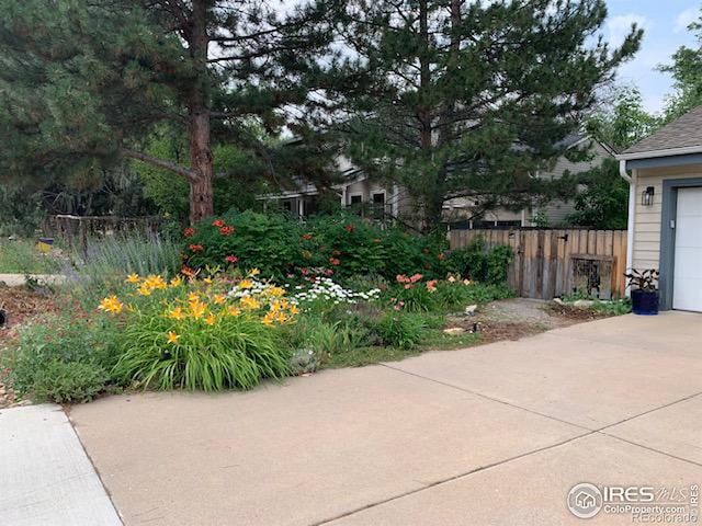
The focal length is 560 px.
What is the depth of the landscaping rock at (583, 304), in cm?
881.2
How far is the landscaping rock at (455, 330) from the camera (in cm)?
710.2
